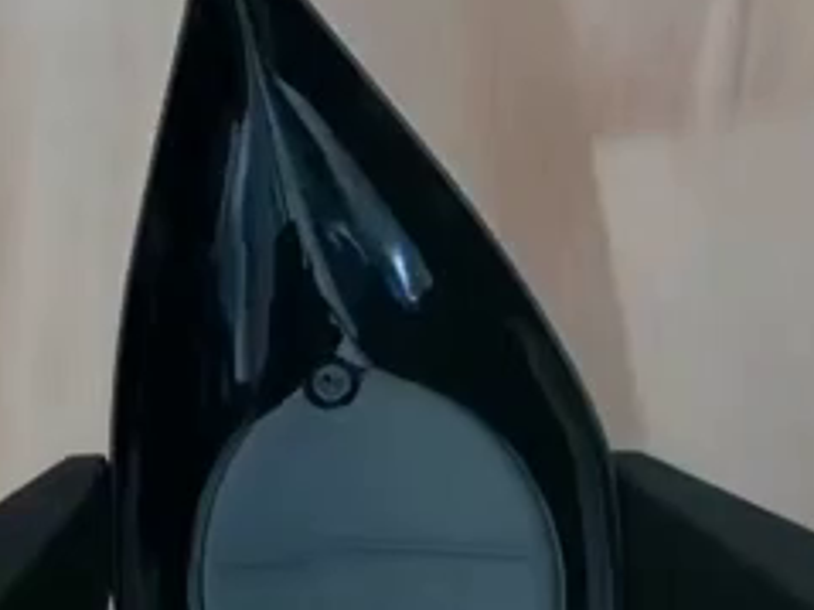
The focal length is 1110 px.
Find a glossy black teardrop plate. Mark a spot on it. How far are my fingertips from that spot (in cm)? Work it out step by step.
Where the fingertips would meet: at (365, 514), depth ≈ 11.0 cm
Glossy black teardrop plate: at (366, 529), depth ≈ 9.9 cm
Forward = object depth - fingertip depth = 9.9 - 11.0 = -1.1 cm
Right of the fingertips ≈ -0.1 cm
Down from the fingertips ≈ 0.0 cm
Total distance = sqrt(forward^2 + right^2 + down^2) = sqrt((-1.1)^2 + (-0.1)^2 + 0.0^2) = 1.1 cm
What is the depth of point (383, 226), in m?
0.10
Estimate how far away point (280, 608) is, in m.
0.10
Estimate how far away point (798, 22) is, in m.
0.16
